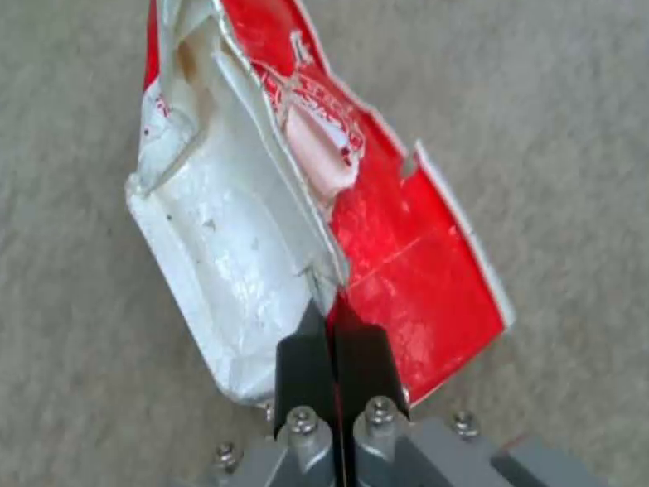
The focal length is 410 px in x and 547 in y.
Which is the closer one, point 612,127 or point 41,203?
point 41,203

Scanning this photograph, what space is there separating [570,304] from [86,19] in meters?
0.232

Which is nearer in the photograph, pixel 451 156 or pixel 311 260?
pixel 311 260

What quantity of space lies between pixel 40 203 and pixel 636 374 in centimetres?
24.3

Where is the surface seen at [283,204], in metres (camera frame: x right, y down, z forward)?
(-0.013, -0.009, 0.122)

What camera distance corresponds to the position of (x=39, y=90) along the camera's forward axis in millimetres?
170

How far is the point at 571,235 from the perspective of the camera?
179 millimetres

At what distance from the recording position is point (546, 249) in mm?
176

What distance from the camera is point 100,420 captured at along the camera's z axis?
5.45 inches

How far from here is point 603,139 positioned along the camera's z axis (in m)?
0.195

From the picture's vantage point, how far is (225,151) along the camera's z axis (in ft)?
0.412

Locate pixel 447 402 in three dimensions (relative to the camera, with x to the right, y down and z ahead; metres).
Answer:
(0.045, 0.044, 0.153)

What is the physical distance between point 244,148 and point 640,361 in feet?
0.544

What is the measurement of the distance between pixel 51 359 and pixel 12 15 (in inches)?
4.90

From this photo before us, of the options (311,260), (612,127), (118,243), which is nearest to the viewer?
(311,260)

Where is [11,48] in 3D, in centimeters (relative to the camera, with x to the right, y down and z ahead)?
(-14.0, -6.6, 17.5)

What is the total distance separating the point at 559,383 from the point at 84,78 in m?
0.219

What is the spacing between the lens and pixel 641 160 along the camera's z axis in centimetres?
19.4

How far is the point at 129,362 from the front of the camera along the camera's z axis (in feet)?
0.475

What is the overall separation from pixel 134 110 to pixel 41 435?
10.2 centimetres

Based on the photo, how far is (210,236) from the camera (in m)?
0.127

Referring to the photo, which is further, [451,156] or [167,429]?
[451,156]

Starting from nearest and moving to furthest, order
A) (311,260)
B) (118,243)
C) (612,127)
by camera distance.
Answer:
(311,260)
(118,243)
(612,127)
